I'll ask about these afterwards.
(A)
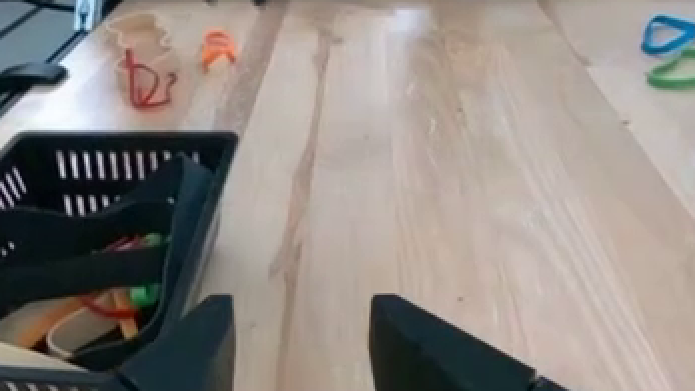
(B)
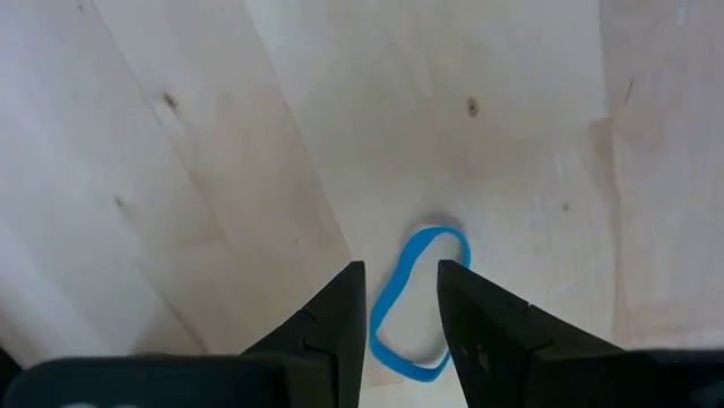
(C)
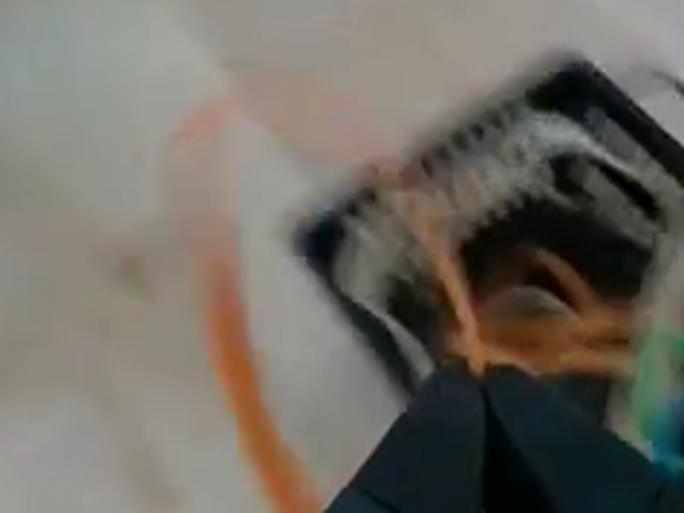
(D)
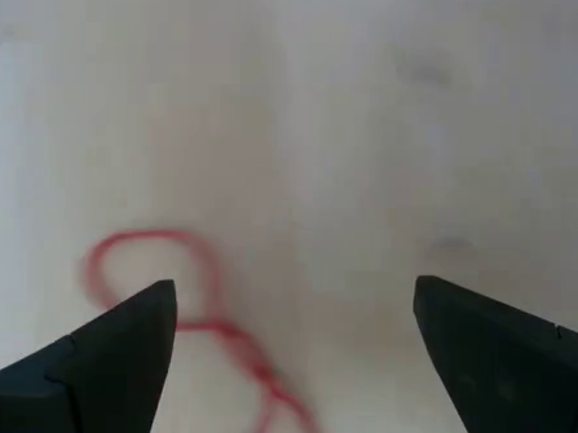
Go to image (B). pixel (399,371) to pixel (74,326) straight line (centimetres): 15.9
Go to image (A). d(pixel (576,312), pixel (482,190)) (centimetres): 9.5
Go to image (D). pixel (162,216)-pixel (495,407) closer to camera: pixel (495,407)
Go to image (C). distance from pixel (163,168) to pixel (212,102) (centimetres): 3.5
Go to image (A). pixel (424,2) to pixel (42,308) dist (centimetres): 49.2
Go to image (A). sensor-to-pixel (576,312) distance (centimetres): 28.6
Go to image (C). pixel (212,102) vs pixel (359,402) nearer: pixel (359,402)
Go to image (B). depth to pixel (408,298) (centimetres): 14.5
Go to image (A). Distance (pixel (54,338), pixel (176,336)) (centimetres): 17.9
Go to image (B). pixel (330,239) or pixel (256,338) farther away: pixel (256,338)
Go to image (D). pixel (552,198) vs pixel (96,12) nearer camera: pixel (552,198)
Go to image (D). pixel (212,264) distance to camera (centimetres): 12.7
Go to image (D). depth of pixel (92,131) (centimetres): 13.4
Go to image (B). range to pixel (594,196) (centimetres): 11.8
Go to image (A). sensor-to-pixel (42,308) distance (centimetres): 24.4
